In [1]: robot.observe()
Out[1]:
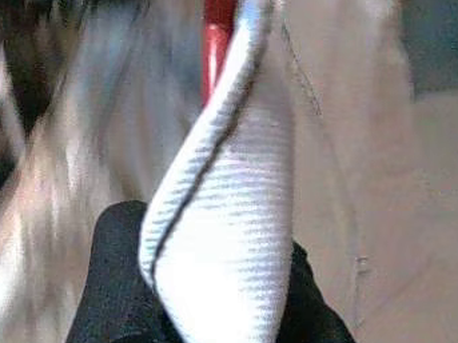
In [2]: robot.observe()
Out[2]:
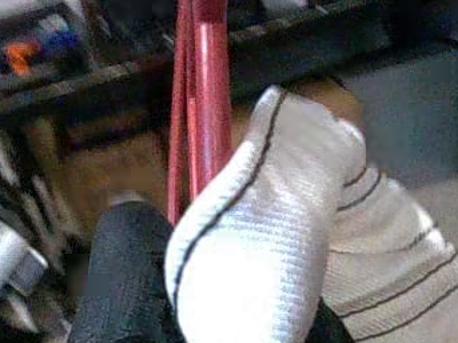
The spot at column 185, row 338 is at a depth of 6 cm.
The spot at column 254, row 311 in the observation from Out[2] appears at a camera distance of 6 cm.
